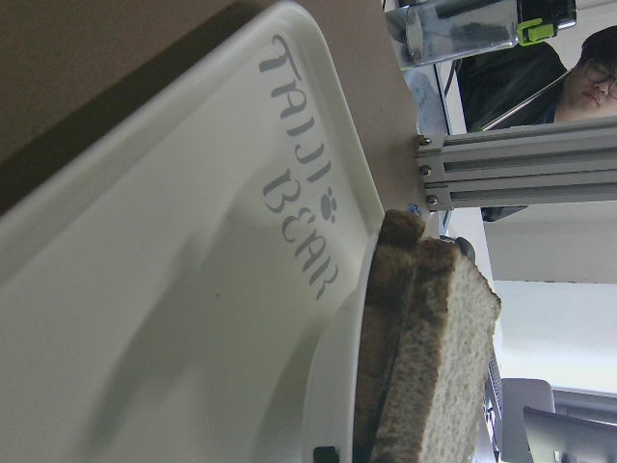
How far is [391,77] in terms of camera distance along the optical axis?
1.152 feet

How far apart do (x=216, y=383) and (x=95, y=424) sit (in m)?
0.050

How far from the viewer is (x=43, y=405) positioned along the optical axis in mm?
113

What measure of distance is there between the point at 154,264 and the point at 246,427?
0.083m

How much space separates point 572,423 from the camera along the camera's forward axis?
0.876 meters

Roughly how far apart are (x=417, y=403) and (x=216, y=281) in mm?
83

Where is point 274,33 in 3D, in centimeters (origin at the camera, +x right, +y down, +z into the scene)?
(-1.6, -9.3, 20.9)

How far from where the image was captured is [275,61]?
208 millimetres

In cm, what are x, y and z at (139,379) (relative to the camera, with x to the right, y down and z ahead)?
(-5.3, 4.5, 13.9)

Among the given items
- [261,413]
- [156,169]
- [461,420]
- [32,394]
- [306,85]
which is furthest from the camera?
[306,85]

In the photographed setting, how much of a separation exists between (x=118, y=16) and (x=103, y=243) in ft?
0.228

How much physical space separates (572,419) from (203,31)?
0.993 metres

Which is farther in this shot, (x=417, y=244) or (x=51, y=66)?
(x=417, y=244)

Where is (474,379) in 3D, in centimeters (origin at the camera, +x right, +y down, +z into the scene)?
(6.7, 5.9, 18.1)

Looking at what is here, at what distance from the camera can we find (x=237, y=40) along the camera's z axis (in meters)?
0.175

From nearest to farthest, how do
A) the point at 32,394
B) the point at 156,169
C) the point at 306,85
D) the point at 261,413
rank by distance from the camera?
1. the point at 32,394
2. the point at 156,169
3. the point at 261,413
4. the point at 306,85

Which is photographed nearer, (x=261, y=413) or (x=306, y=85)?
(x=261, y=413)

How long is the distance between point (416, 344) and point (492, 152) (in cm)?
26.5

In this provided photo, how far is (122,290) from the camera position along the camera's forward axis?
0.135m

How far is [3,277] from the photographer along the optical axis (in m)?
0.106

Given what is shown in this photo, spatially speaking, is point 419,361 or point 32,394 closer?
point 32,394

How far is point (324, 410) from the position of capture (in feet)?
0.541

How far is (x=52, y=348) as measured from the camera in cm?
11.6
